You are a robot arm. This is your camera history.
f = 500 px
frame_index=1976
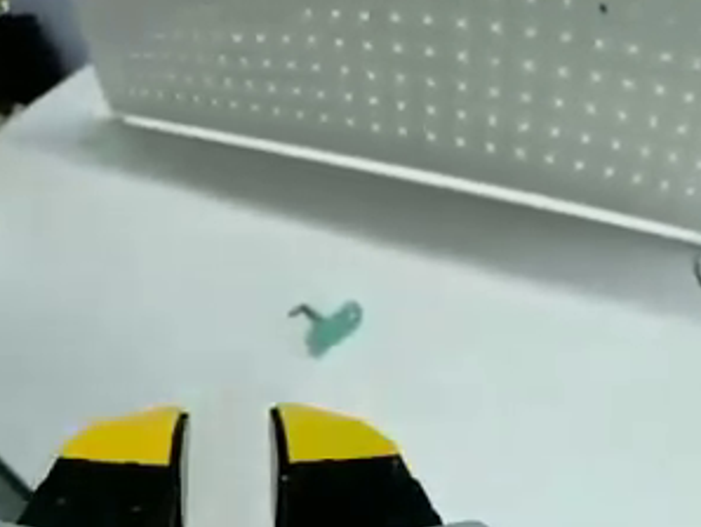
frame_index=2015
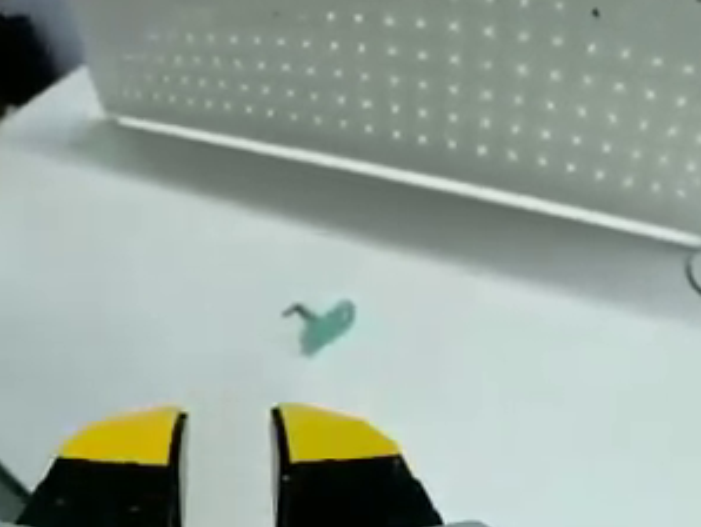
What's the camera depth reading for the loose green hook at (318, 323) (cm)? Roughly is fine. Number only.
33

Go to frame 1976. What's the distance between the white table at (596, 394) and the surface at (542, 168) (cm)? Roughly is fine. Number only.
19

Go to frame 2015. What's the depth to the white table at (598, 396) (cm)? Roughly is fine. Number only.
30

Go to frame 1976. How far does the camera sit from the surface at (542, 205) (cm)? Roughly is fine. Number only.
41

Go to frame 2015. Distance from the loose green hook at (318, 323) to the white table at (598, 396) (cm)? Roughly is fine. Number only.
20

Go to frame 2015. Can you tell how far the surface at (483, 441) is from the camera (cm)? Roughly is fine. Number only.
29

